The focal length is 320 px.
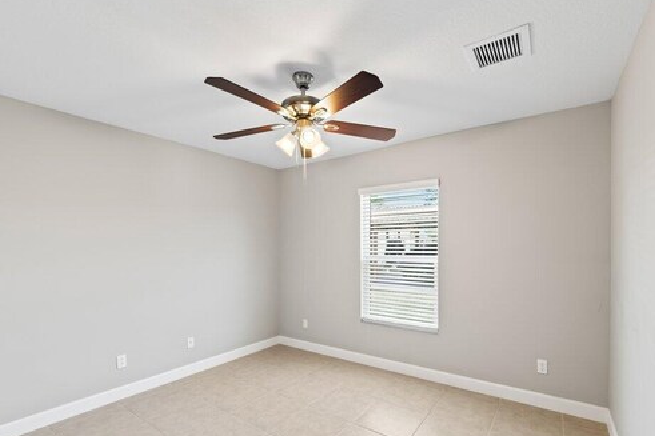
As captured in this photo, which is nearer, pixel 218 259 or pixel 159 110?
pixel 159 110

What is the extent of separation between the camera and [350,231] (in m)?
4.01

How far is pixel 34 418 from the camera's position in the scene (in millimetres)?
2513

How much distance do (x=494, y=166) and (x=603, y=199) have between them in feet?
2.88

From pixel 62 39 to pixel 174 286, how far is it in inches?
92.6

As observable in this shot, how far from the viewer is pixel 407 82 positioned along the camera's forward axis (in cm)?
235

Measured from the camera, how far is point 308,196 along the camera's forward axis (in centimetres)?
445

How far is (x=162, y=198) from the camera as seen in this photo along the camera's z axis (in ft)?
11.5

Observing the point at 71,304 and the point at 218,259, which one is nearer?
the point at 71,304

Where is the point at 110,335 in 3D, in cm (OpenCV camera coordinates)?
(-201, 111, 303)

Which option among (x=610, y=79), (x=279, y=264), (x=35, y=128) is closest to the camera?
(x=610, y=79)

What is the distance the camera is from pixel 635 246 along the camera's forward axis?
1722 millimetres

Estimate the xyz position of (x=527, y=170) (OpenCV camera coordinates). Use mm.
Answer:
(1769, -409, 2824)

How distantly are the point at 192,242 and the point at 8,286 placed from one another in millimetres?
1525

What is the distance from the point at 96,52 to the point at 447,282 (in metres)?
3.25

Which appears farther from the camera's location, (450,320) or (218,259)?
(218,259)

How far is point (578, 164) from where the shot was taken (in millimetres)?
2600

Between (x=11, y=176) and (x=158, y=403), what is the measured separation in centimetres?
219

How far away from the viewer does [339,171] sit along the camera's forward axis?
416cm

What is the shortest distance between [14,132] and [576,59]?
3.99 metres

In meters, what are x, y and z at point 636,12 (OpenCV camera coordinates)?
(1.53, -1.00, 1.62)

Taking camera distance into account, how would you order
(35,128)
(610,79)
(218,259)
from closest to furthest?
(610,79), (35,128), (218,259)

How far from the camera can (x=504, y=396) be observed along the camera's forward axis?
109 inches
